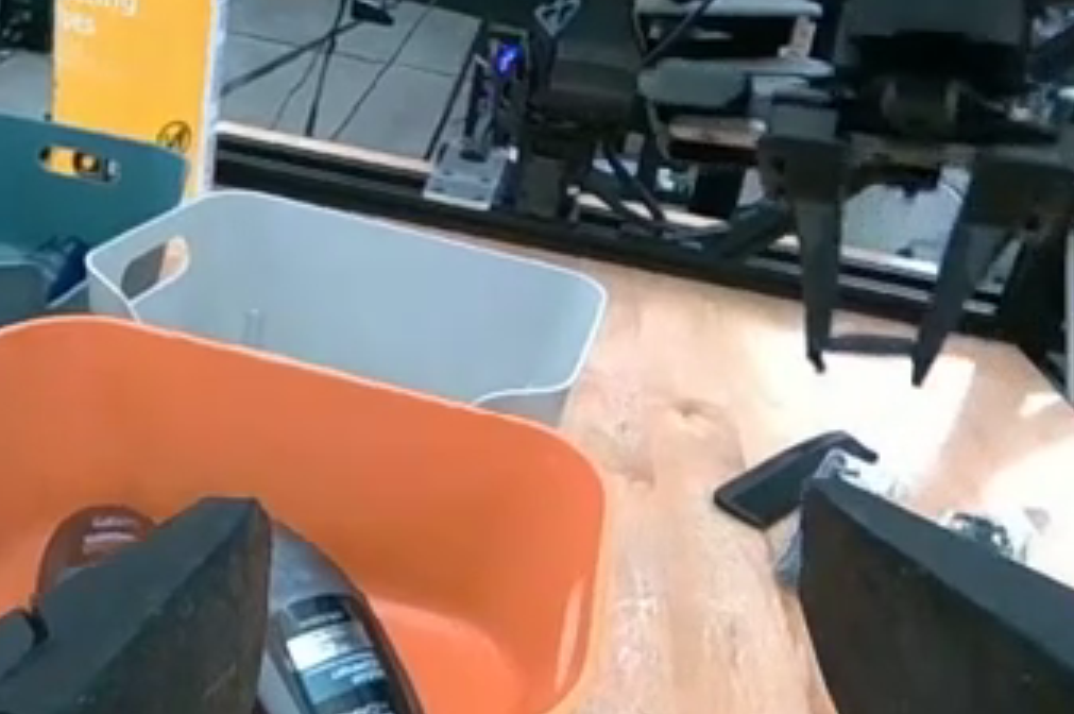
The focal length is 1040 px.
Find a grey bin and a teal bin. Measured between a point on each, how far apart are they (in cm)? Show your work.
Grey bin: pixel (387, 304), depth ≈ 50.6 cm
Teal bin: pixel (14, 180), depth ≈ 56.8 cm
Offset across the image ≈ 22.1 cm
Depth offset = 56.8 − 50.6 = 6.2 cm
Total distance = √(offset across the image² + depth offset²) = √(22.1² + 6.2²) = 23.0 cm
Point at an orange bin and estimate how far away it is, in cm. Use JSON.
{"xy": [125, 415], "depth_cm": 35.6}
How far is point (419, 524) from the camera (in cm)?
35.2
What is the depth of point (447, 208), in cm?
76.1
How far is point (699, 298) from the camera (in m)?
0.714
